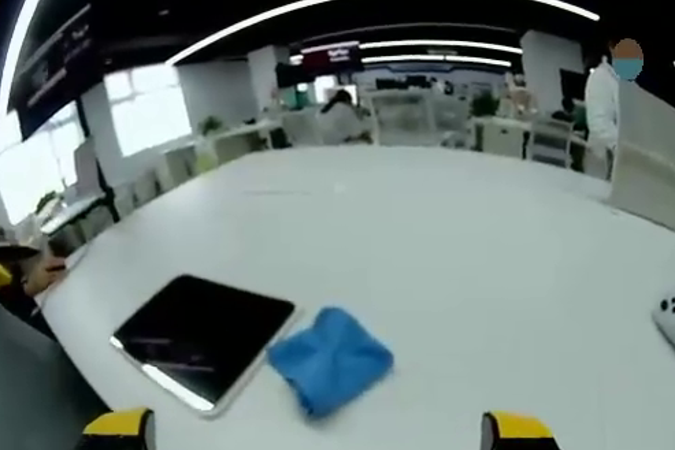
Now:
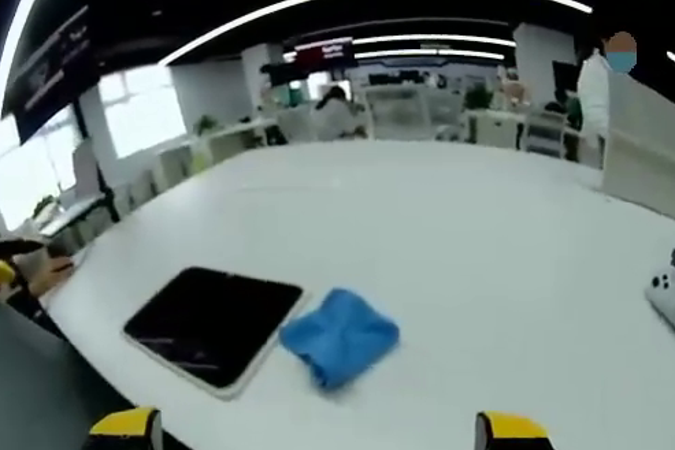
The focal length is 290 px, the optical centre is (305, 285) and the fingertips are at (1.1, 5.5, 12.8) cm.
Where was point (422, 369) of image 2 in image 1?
[415, 397]
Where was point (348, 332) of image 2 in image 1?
[339, 354]
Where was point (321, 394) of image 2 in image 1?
[306, 422]
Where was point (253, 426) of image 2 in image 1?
[237, 448]
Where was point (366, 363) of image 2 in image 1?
[356, 389]
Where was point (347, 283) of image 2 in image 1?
[339, 301]
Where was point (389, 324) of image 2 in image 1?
[382, 350]
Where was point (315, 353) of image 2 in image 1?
[302, 378]
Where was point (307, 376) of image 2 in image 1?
[293, 401]
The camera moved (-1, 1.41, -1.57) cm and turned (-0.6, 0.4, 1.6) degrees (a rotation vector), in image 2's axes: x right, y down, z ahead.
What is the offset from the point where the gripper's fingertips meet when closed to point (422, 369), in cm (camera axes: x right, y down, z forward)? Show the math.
Same point in image 1: (415, 397)
Lens distortion: too large to triangulate
Depth ≈ 23.6 cm
Right of the camera ≈ 10.4 cm
Down from the camera ≈ 7.5 cm
Offset = (right, down, depth) - fingertips = (10.4, 7.5, 23.6) - (1.1, 5.5, 12.8) = (9.3, 2.0, 10.8) cm
If I closed now, would that point be between the fingertips? no
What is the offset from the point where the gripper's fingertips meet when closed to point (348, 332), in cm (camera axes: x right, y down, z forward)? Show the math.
Same point in image 1: (339, 354)
Lens distortion: small
With the camera's turn undone = (339, 354) rotated by (0.6, -0.4, -1.6) degrees = (339, 350)
Disparity in y = 350 - 332 = 18 px
Pixels from centre = 350 - 285 = 65 px
Depth = (focal length * move down - pixels from centre * move ahead) / disparity = (290 * 1.41 - 65 * (-1.57)) / 18 = (408.9 - (-102.05)) / 18 = 510.95 / 18 = 28.4 cm
Right of the camera = (x - centre x) * depth / focal length = (348 - 305) * 28.4 / 290 = 4.2 cm
Down from the camera = (y - centre y) * depth / focal length = (332 - 285) * 28.4 / 290 = 4.6 cm
Offset = (right, down, depth) - fingertips = (4.2, 4.6, 28.4) - (1.1, 5.5, 12.8) = (3.1, -0.9, 15.6) cm
If I closed now, would that point be between the fingertips? no
